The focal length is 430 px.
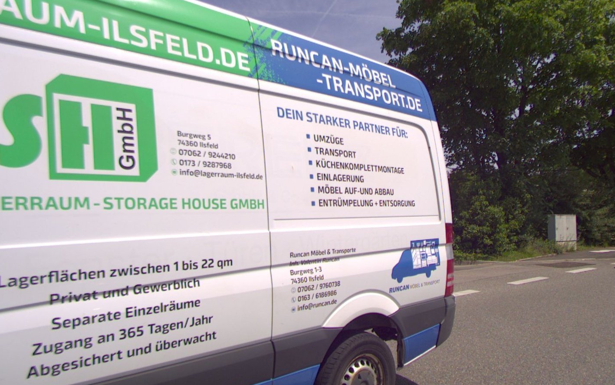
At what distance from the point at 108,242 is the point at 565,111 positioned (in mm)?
19803

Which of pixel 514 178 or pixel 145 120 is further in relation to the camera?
pixel 514 178

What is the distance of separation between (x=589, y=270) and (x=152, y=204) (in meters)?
12.3

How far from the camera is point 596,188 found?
1774cm

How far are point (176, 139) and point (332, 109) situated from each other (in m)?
1.10

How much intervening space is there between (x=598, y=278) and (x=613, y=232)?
10.2m

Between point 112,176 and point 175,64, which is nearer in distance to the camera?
point 112,176

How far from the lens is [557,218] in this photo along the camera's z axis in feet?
51.7

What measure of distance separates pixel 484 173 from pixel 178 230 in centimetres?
1628

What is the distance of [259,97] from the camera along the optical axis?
2.48 meters

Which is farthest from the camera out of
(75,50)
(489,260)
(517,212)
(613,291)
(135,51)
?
(517,212)

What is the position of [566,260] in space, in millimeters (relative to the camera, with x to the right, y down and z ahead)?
(8365, 2100, 13535)

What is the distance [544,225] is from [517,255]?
266 centimetres

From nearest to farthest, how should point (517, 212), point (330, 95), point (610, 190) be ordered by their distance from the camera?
point (330, 95) < point (517, 212) < point (610, 190)

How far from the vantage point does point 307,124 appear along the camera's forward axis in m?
2.71

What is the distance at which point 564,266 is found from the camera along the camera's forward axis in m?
12.0

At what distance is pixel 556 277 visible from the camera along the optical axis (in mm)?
9861

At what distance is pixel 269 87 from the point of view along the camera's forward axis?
2546mm

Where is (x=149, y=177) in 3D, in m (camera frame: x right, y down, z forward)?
(-0.74, -0.06, 2.06)

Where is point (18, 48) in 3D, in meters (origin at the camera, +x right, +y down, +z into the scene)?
(-1.17, -0.55, 1.81)

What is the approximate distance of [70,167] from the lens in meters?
1.84

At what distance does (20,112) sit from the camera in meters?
1.77

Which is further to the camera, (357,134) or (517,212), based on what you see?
(517,212)
